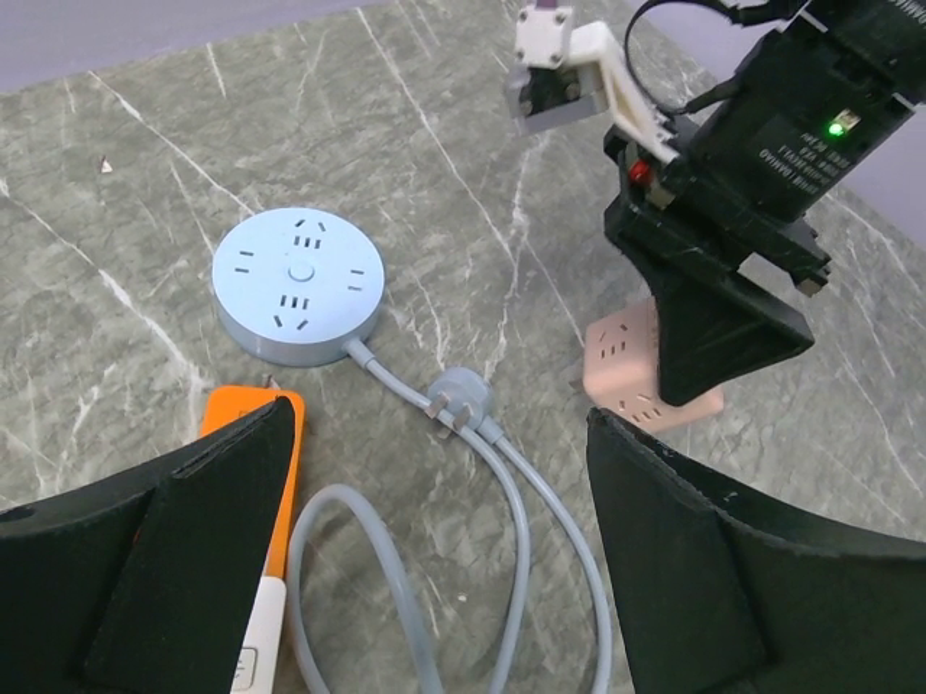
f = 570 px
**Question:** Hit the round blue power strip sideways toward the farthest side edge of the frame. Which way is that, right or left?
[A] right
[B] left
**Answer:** [A]

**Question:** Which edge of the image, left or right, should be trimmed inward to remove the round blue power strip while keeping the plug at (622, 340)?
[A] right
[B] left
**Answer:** [B]

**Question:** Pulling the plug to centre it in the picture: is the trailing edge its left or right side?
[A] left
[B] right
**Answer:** [B]

